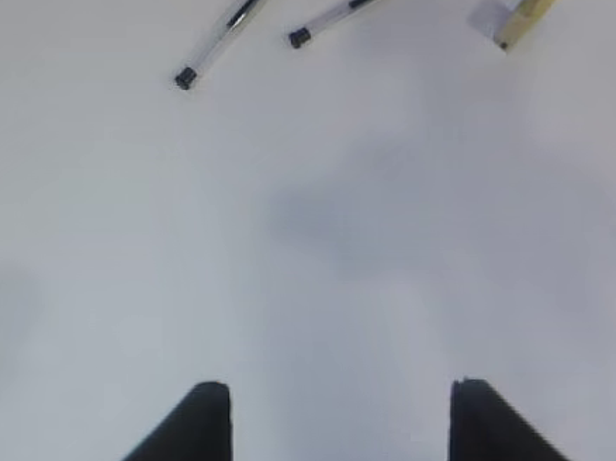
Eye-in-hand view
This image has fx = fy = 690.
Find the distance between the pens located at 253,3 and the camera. 14.2 inches.
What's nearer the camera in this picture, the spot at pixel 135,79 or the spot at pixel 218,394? The spot at pixel 218,394.
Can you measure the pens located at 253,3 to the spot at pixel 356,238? 5.2 inches.
